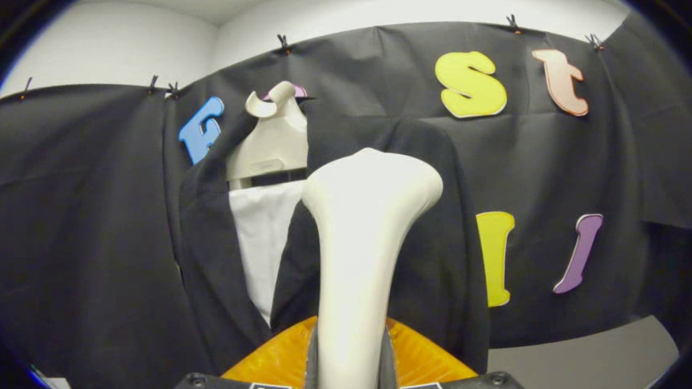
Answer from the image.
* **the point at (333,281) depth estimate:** 11.9 cm.
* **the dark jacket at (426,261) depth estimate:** 23.0 cm.
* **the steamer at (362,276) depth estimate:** 11.7 cm.
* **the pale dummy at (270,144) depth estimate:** 30.0 cm.
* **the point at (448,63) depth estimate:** 61.2 cm.
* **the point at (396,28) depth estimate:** 65.8 cm.
